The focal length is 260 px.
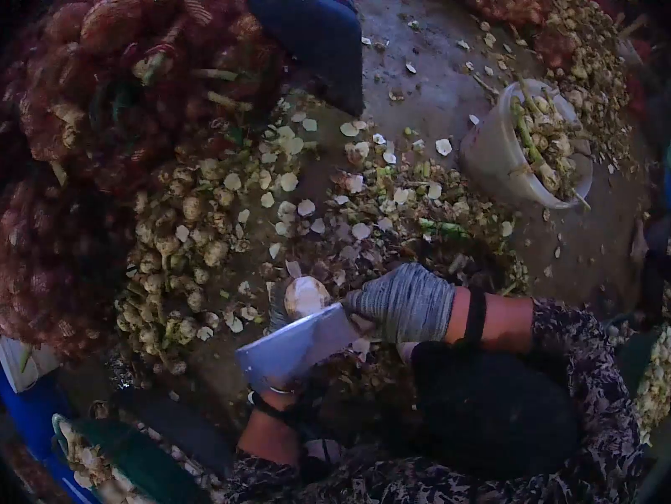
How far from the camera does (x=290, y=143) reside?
0.561 metres

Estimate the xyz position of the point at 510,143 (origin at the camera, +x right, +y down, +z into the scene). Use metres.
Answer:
(0.295, -0.185, 0.335)

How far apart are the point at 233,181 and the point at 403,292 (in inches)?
17.42

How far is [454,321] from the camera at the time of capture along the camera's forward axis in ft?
0.859

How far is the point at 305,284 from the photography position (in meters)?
0.303

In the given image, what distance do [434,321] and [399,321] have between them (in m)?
0.039

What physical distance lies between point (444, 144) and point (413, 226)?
23.8 cm

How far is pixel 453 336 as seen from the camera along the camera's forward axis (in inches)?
10.31

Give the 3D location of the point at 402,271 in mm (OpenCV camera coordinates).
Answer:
(77, 22, 288)

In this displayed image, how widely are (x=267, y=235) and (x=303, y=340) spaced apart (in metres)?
0.359

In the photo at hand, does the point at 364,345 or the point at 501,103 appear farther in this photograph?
the point at 364,345

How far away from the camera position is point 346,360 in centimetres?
56.6

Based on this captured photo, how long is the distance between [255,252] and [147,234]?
26.1 cm

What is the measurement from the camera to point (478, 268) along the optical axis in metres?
0.518

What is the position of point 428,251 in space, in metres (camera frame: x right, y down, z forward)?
(0.192, -0.001, 0.513)

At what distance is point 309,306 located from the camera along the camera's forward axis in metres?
0.294

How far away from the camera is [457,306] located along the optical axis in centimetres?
26.3

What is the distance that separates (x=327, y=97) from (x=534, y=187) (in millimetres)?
507

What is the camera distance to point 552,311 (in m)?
0.213
